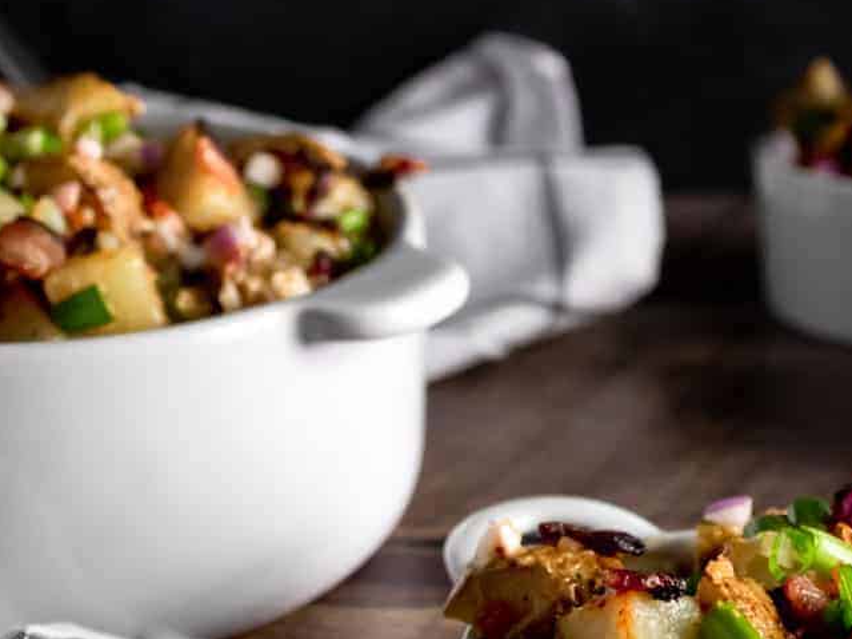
The white kitchen towel at pixel [522, 198] is at a depth of 0.99 m.
